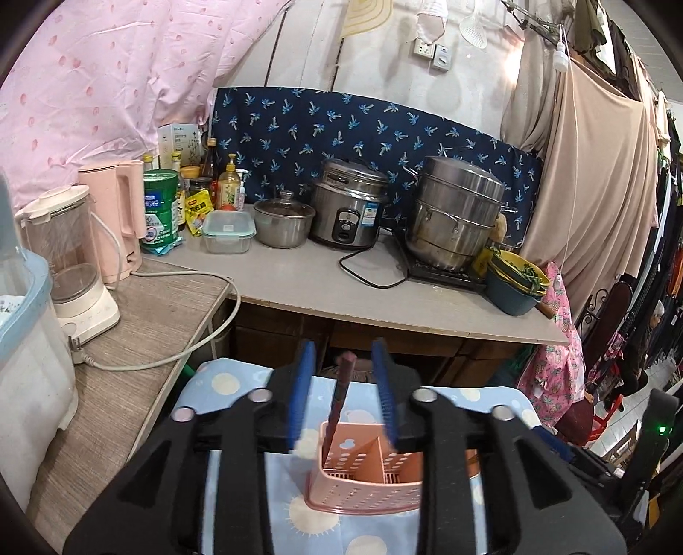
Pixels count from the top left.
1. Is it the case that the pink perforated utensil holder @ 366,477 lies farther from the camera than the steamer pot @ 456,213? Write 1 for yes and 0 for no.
0
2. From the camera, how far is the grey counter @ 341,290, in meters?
0.632
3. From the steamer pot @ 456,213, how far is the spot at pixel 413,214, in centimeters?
15.7
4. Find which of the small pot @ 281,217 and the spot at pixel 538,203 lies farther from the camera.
spot at pixel 538,203
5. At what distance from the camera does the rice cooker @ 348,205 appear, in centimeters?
75.4
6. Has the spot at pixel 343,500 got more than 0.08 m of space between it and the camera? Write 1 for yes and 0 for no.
1
